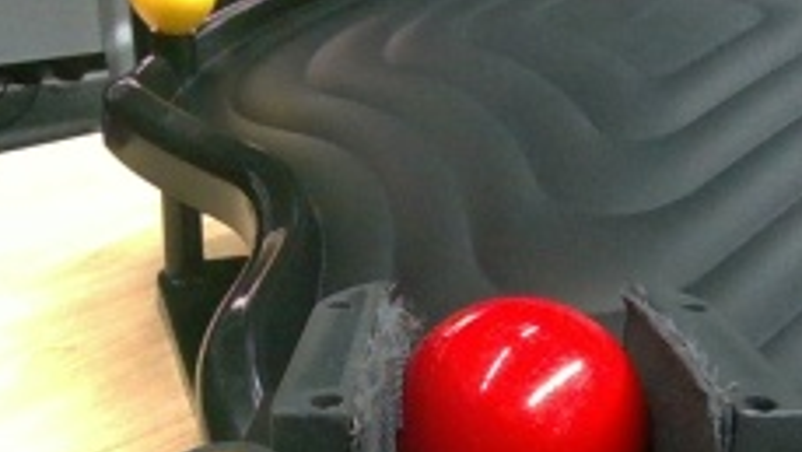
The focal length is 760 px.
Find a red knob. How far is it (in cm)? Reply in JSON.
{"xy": [523, 425], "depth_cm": 8.2}
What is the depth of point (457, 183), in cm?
20.9
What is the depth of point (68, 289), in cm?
34.1
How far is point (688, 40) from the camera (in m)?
0.225
